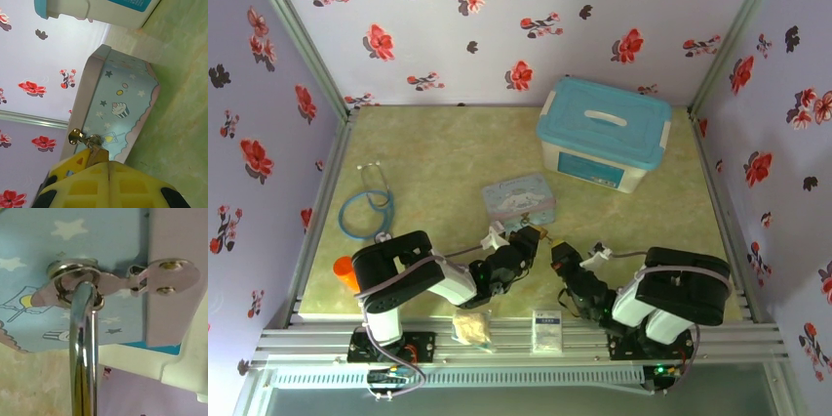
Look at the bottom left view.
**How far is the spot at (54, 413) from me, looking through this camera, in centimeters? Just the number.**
35.2

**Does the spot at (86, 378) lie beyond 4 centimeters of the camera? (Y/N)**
Y

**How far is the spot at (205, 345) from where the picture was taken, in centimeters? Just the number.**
33.8

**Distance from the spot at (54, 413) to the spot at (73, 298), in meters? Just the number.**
0.303

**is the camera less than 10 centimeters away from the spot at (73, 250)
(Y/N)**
Y

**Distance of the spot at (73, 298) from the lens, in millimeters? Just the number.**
74

